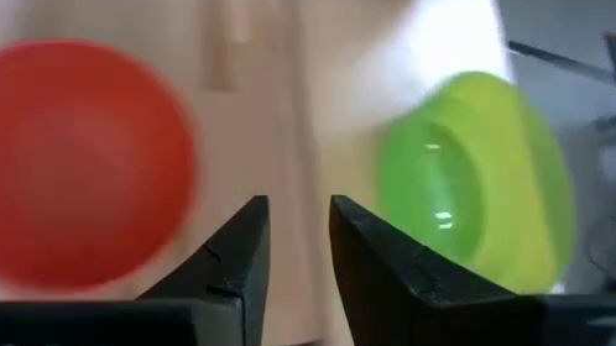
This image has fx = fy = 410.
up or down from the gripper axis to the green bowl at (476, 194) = down
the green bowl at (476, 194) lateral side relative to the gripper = right
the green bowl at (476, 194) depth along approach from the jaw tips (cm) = 13.2
